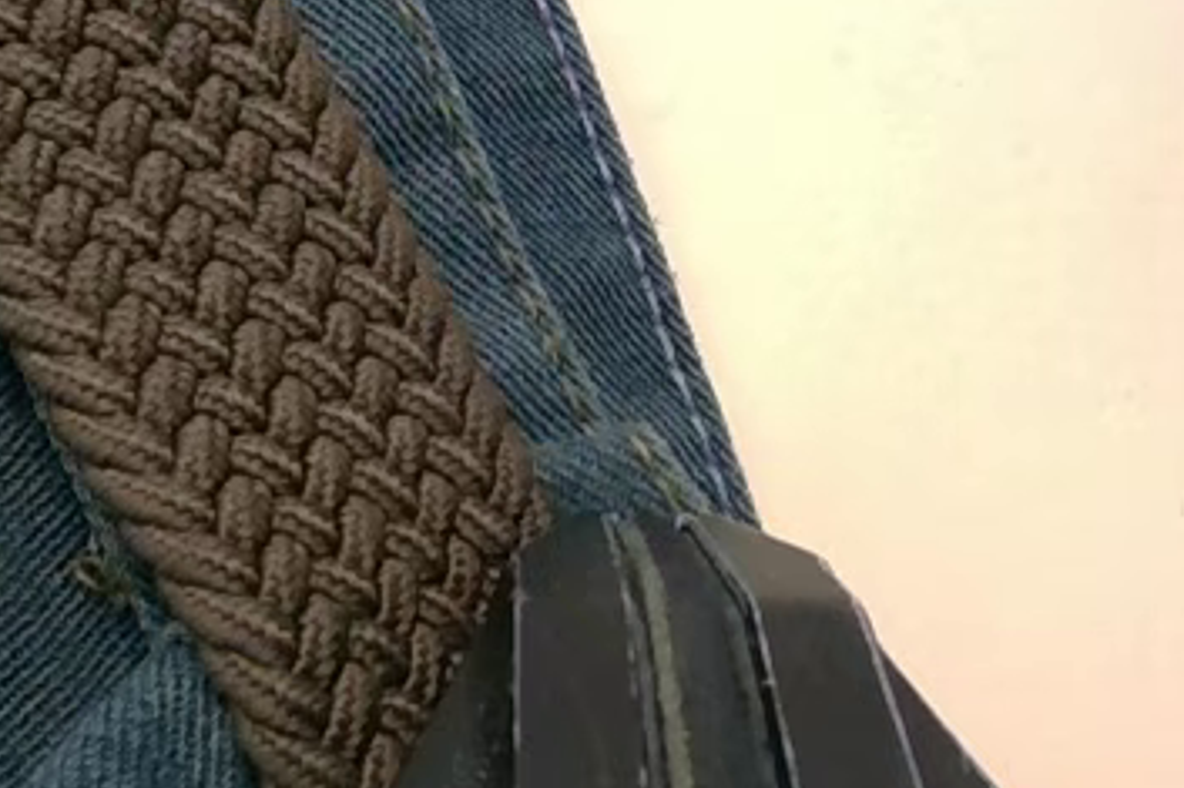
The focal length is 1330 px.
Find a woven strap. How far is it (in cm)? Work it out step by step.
Pixel: (125, 125)
Endpoints: (43, 413), (404, 213)
Span in the image = √((404 - 43)² + (413 - 213)²) = 413 px
Actual span ≈ 2.9 cm
Distance from the camera = focal length · actual span / span in the image = 1330 · 2.9 / 413 = 9.3 cm
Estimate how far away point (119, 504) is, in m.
0.09
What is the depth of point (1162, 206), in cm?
13.4
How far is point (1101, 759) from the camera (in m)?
0.11
